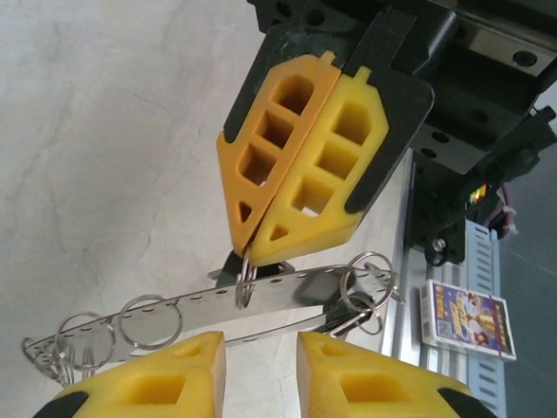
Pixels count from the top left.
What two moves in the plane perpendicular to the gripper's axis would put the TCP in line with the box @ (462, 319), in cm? right: 19.6 cm / down: 17.6 cm
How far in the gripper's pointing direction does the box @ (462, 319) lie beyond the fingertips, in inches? roughly 8.0 in
